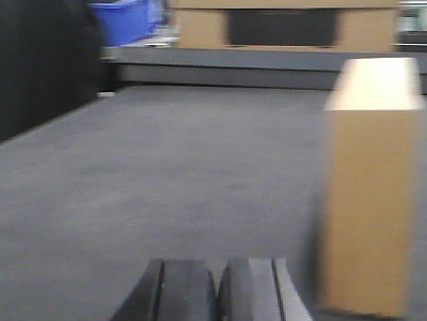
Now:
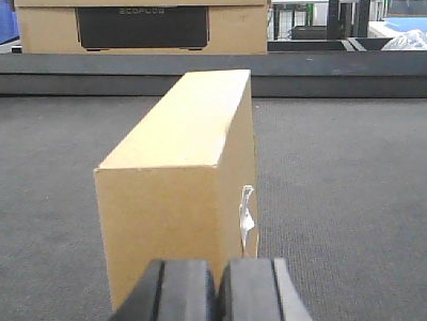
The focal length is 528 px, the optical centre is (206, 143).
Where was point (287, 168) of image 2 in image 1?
[419, 150]
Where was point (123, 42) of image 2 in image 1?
[261, 40]
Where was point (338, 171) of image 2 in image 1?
out of view
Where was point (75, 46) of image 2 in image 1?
[222, 43]
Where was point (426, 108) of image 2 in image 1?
out of view
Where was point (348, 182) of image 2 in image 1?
out of view
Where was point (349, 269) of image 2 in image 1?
out of view
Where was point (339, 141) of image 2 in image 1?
out of view
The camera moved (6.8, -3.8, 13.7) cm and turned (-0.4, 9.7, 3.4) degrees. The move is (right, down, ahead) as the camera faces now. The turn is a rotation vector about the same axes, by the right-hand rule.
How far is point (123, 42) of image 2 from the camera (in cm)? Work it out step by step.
In image 1: (261, 40)
Lens distortion: small
With the camera's turn undone = (261, 40) rotated by (0.4, -9.7, -3.4) degrees = (165, 36)
Disparity in x = 165 − 123 = 42 px
Pixels from centre = 165 − 206 = -41 px
Depth = (focal length × move right − pixels from centre × move ahead) / disparity = (528 × 6.8 − (-41) × 13.7) / 42 = (3590.4 − (-561.7)) / 42 = 4152.1 / 42 = 98.9 cm
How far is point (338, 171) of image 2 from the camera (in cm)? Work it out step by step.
In image 1: out of view, so can't triangulate
Depth by eye ≈ 62.2 cm
